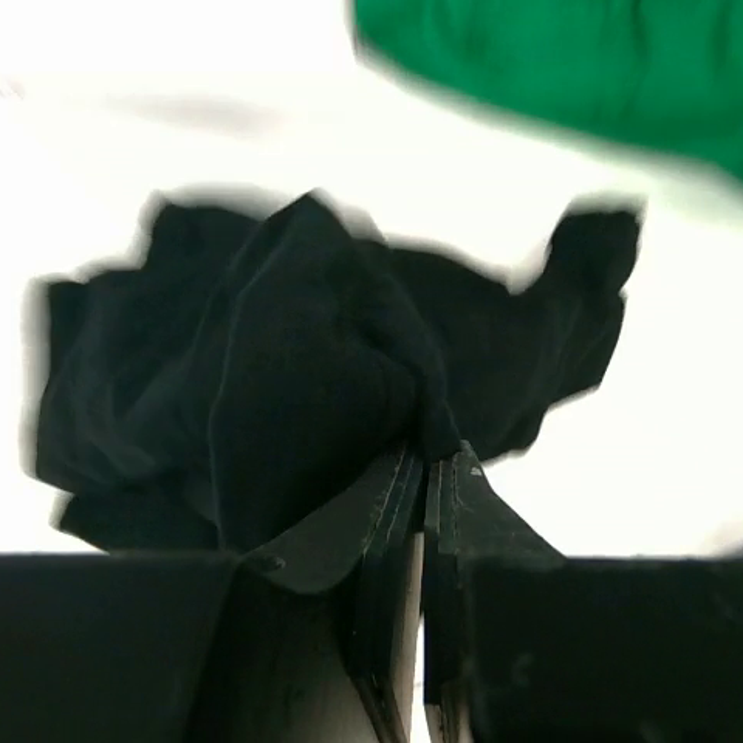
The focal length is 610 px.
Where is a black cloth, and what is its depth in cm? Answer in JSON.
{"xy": [307, 390], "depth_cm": 12.7}
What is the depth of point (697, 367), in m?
0.548
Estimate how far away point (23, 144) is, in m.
0.301
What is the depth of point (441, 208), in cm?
41.3
